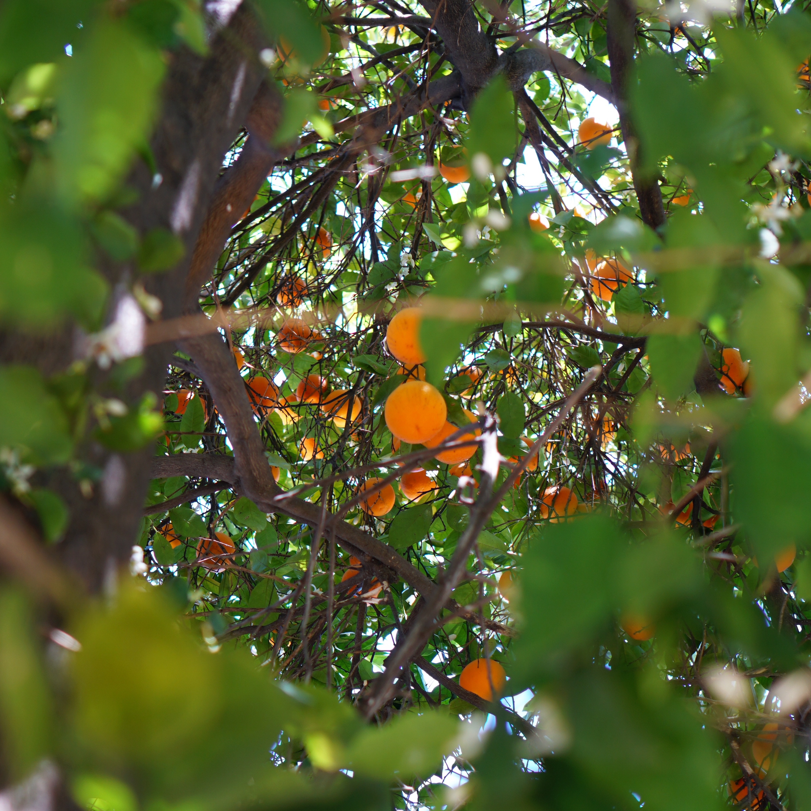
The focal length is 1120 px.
what is distance of the green leaf at [105, 108] to the camera
I need it in m.
approx. 0.512 m
Tell me the distance between the orange fruit at [415, 412] and the green leaf at [105, 108]. I need it in m.
approx. 0.770 m
Of the point at [157, 632] and the orange fruit at [415, 412], which has the smaller depth?
the point at [157, 632]
does the camera sit more than 1.2 m from the point at [704, 250]
True or false?
false
How far is the point at [20, 654] from where the picture was taken? I need it in m.
approx. 0.508 m
What distance is there between the point at [90, 661] and the point at [704, 250]? I need it in m.
approx. 0.380 m
In this picture, how far from the camera is the point at [90, 661]? I need it in m.
approx. 0.507 m
